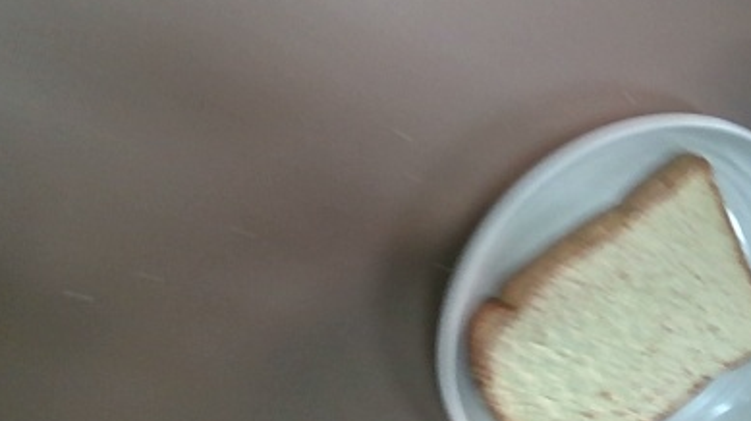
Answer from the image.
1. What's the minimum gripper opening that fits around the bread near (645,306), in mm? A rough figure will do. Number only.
146
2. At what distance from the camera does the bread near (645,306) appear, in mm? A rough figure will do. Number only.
366
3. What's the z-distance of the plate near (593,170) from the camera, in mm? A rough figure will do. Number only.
339
